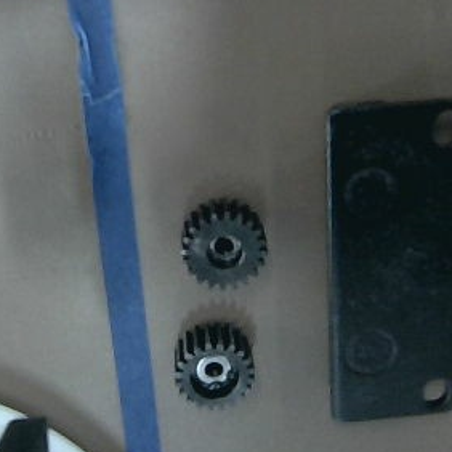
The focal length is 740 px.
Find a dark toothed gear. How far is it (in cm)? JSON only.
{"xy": [221, 234], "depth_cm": 18.4}
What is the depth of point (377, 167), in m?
0.181
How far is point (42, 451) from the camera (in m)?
0.140
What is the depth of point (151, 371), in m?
0.210
